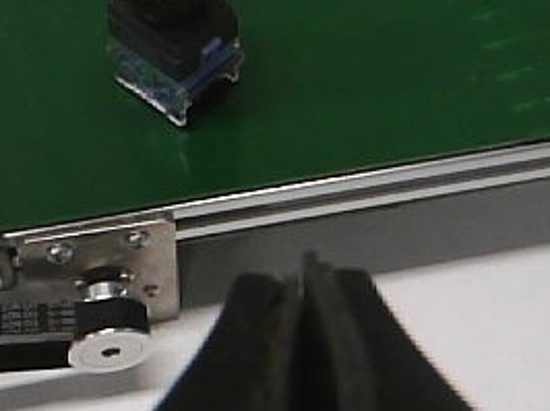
- camera-to-point at (48,201) distance: 32.3 centimeters
- sensor-to-point at (102,135) distance: 33.7 centimeters
- distance from the point at (437,71) to the point at (48,201): 14.1 centimeters
